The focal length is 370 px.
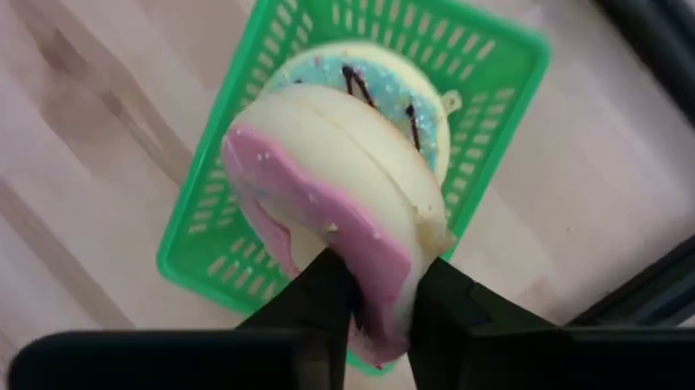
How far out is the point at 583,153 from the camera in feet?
0.638

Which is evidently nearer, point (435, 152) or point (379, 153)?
point (379, 153)

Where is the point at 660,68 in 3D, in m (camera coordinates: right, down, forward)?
(0.154, -0.062, 0.182)

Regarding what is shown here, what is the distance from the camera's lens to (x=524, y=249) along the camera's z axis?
0.664 feet

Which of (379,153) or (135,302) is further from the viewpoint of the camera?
(135,302)

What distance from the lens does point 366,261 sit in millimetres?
78

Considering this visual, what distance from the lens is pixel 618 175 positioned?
0.195m

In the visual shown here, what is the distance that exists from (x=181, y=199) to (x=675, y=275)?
23.6 centimetres

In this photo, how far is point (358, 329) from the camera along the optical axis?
9.0cm

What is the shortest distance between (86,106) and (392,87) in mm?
183

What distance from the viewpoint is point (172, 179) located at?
0.213m

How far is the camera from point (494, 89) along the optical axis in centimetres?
15.1

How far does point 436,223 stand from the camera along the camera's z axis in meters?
0.081

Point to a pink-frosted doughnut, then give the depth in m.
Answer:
(335, 207), 0.076 m

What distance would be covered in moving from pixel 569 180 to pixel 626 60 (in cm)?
6.6

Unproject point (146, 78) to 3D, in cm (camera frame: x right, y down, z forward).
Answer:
(-11.5, -6.6, 20.7)

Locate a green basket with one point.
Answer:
(480, 60)

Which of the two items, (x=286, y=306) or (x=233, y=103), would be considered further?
(x=233, y=103)

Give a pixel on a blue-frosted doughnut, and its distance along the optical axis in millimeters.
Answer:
[357, 76], 144 millimeters

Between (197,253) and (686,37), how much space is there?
0.795ft
